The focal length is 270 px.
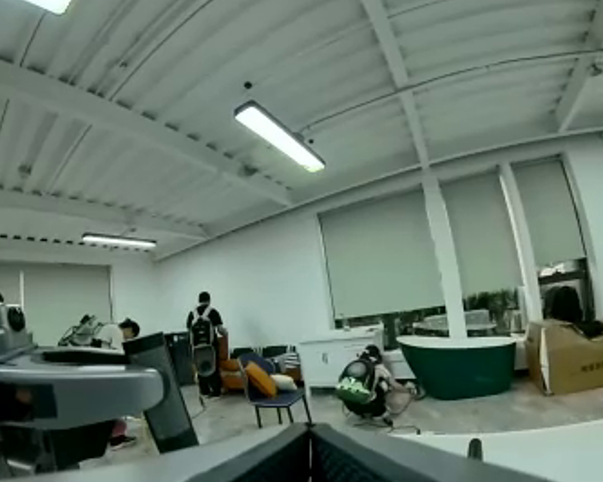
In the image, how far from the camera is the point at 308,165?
2.660 meters

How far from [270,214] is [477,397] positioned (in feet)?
11.320

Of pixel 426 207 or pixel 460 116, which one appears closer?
pixel 460 116

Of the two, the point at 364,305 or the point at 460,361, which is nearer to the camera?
the point at 460,361

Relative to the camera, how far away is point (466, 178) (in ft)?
10.315

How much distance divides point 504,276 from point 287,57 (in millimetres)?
3141

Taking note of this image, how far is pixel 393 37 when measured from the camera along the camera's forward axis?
152.4 centimetres

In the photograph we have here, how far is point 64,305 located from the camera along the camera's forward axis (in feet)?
12.382

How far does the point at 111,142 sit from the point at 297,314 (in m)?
3.037

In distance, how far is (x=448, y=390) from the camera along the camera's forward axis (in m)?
2.186

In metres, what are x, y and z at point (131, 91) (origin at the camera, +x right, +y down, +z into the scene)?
(-1.223, -1.118, 1.761)

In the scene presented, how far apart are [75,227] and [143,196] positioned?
147.7 cm

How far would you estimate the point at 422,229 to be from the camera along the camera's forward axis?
3307 mm

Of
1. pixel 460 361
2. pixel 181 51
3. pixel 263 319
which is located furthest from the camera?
pixel 263 319

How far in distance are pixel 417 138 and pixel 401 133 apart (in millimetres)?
214

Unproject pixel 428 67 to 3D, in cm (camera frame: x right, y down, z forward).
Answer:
(96.7, -139.8, 192.5)

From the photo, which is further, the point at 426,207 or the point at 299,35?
the point at 426,207

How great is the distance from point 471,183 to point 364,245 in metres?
1.586

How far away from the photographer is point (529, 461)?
1.844 feet

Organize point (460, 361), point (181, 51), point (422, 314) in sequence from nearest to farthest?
point (181, 51) < point (460, 361) < point (422, 314)

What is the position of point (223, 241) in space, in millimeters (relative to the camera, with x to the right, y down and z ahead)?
(-1327, -2, 4624)

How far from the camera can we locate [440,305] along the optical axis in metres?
3.059

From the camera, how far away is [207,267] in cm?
470.9
